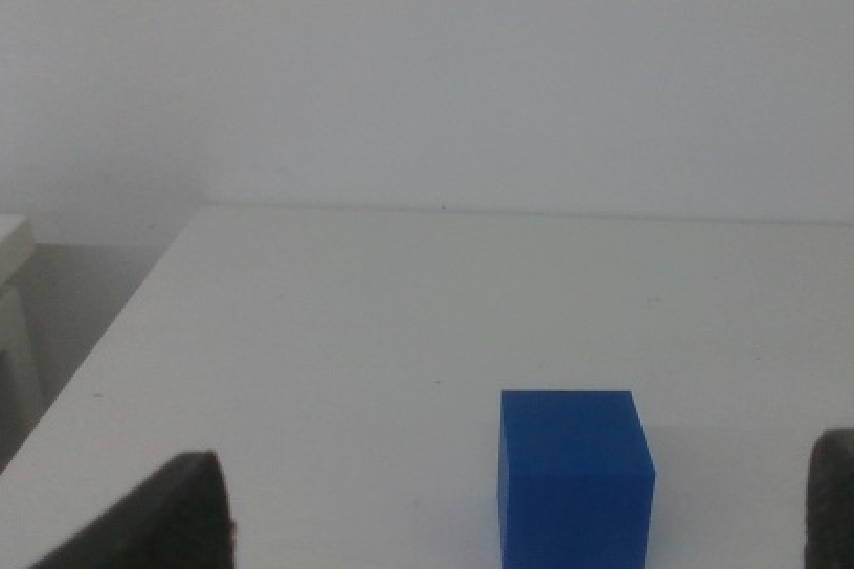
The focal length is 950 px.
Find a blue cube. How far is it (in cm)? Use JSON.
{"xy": [576, 484], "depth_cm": 31.9}
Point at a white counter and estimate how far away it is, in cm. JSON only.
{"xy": [662, 289], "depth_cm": 56.0}
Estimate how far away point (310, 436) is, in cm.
42.7
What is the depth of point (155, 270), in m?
0.574
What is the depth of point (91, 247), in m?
0.679
